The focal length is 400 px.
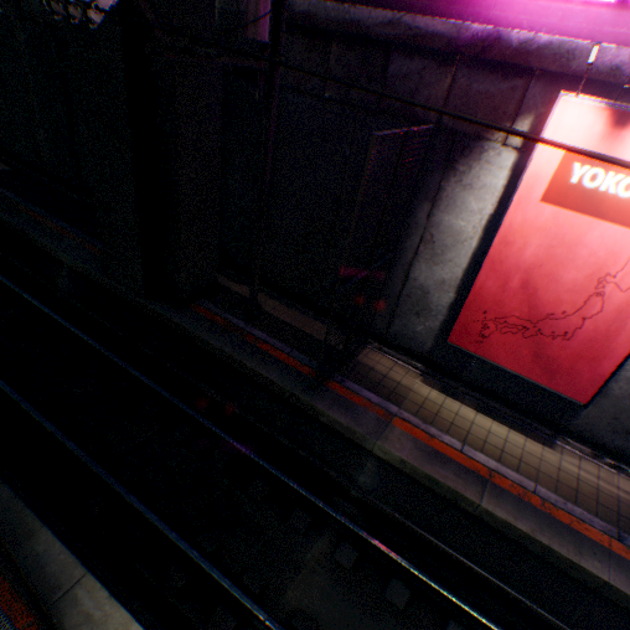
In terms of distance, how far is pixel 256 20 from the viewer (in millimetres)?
6028

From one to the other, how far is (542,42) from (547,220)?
8.12ft

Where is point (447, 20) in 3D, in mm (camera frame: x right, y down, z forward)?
(2188, -4857, 7134)

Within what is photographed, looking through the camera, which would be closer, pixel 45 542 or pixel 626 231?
pixel 45 542

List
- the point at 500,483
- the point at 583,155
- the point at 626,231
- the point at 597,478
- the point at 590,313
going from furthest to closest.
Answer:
1. the point at 597,478
2. the point at 500,483
3. the point at 590,313
4. the point at 626,231
5. the point at 583,155

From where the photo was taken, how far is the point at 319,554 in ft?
21.6

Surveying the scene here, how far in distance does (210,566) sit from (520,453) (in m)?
6.12

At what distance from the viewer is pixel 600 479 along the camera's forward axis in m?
7.56

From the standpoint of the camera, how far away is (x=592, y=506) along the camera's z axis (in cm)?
698

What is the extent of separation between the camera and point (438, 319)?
8.81 m

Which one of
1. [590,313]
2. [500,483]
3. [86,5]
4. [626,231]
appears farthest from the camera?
[500,483]

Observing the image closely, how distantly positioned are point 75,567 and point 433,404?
22.6 ft

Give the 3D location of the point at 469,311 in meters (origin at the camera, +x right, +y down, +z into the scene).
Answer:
(2.93, -0.01, 7.69)

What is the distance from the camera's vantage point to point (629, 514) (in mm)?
6989

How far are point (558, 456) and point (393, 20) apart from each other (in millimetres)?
8537

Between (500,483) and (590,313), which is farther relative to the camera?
(500,483)

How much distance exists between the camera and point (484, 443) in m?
7.81

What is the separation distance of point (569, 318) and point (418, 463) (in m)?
3.58

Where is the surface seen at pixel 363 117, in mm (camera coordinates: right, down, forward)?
(938, -3793, 8116)

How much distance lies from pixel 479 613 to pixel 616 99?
7914 mm

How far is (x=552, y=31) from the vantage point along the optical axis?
21.3ft

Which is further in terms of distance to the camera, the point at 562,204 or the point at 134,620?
the point at 562,204

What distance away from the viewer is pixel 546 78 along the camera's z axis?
6.42 m
